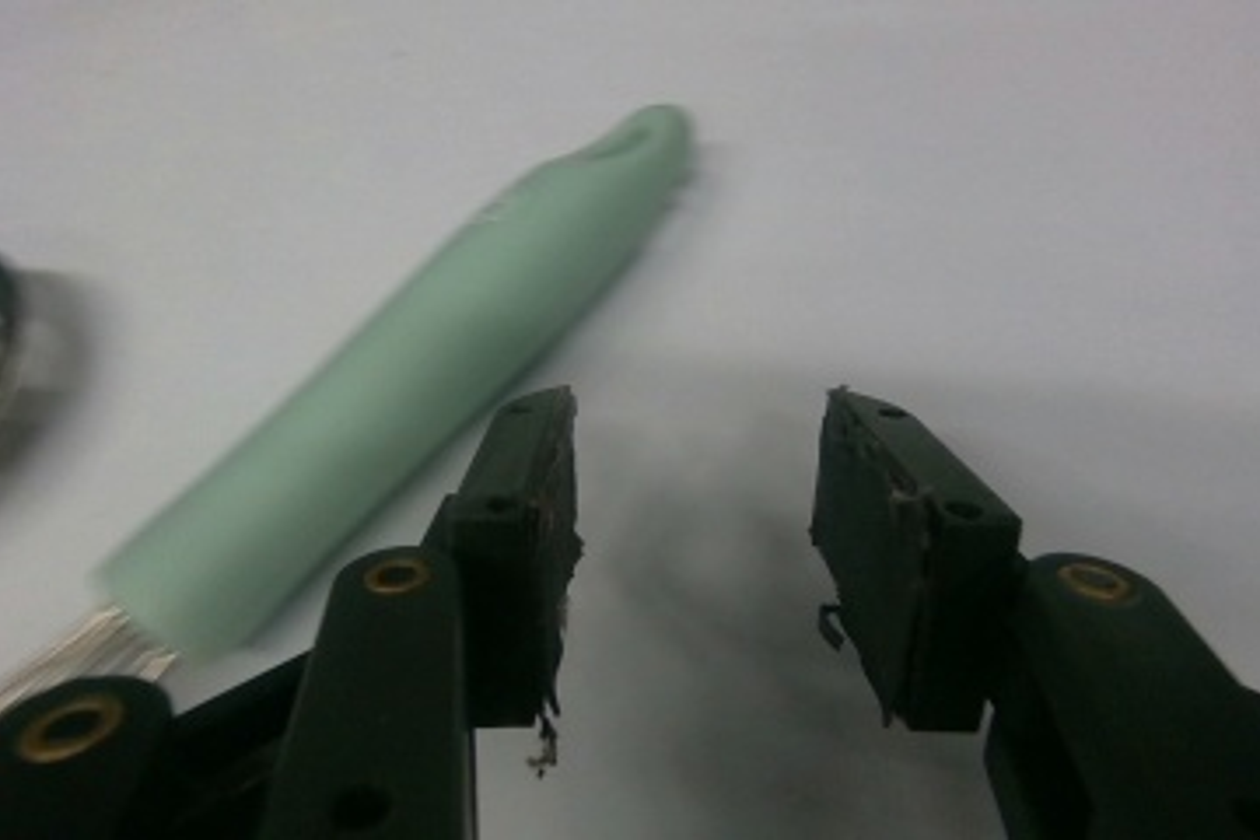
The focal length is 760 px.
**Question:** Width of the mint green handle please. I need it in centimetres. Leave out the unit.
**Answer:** 2.4

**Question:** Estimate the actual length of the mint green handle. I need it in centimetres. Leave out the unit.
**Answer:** 13.7

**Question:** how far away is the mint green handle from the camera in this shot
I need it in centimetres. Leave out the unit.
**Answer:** 12.5

